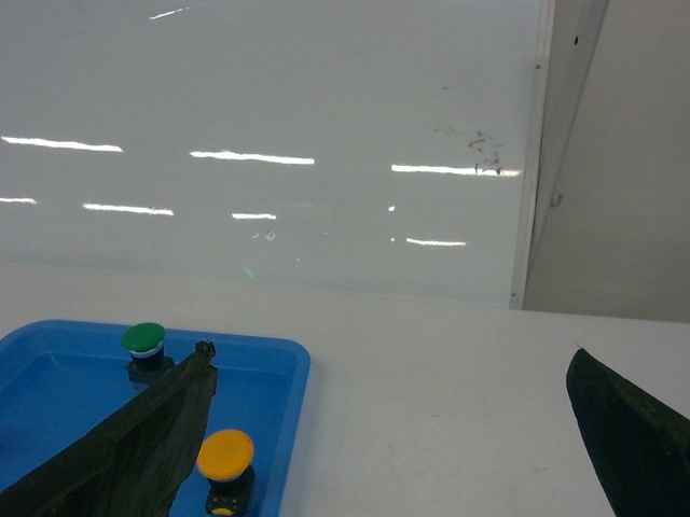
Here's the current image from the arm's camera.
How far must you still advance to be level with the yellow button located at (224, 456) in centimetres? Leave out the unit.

11.8

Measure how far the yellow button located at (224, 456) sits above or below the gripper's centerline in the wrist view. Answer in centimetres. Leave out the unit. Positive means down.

18.9

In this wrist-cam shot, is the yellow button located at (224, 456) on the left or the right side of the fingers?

left

